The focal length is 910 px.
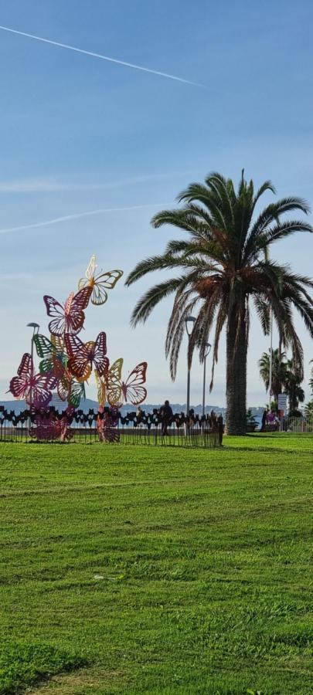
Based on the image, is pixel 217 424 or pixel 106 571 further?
pixel 217 424

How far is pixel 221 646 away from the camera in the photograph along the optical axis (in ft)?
22.5

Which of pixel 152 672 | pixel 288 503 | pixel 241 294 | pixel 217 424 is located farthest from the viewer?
pixel 241 294

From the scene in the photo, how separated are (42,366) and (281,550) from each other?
54.9 ft

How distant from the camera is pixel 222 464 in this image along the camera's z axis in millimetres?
18750

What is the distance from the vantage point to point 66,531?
10680mm

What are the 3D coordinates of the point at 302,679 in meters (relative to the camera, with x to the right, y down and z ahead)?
(0.99, 2.26, 6.19)

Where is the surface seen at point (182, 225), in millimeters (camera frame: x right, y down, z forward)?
(902, -4307, 32219)

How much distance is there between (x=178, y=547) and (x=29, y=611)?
9.69 feet

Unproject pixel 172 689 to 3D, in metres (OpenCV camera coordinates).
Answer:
(0.10, 2.19, 5.83)

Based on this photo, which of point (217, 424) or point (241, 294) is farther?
point (241, 294)

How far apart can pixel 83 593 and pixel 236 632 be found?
1.67 metres

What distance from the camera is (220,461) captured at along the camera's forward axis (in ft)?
63.4

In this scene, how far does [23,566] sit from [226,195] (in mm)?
24331

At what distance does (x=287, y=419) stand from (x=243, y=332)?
2001 cm

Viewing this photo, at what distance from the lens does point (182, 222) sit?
105ft

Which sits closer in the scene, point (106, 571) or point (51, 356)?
point (106, 571)

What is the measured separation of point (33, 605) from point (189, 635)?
147 centimetres

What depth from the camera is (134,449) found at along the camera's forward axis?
21656 millimetres

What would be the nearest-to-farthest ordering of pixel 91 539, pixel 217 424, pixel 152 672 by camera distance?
pixel 152 672, pixel 91 539, pixel 217 424

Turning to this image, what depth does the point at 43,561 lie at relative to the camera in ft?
30.5

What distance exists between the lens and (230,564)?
9578mm

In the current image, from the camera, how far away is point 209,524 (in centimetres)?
1162
